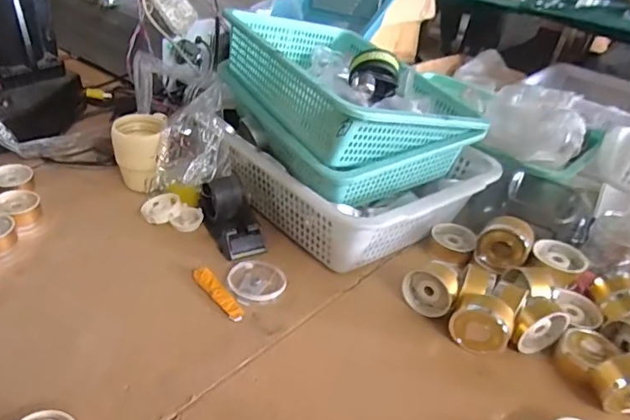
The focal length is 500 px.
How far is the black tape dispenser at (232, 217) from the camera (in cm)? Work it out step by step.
Edge pixels: (213, 179), (246, 257)
Physical size ≈ 12.6 cm
Apparent size = √((246 − 213)² + (257 − 179)²) = 85 px
Depth = focal length × physical size / apparent size = 500 × 12.6 / 85 = 74.1 cm
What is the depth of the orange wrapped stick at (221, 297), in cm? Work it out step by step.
Edge pixels: (195, 268), (240, 320)
Physical size ≈ 9.1 cm
Apparent size = √((240 − 195)² + (320 − 268)²) = 69 px
Depth = focal length × physical size / apparent size = 500 × 9.1 / 69 = 65.9 cm
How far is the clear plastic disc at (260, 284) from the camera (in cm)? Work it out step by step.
Edge pixels: (226, 281), (287, 281)
Physical size ≈ 8.3 cm
Apparent size = 287 − 226 = 61 px
Depth = focal length × physical size / apparent size = 500 × 8.3 / 61 = 68.0 cm
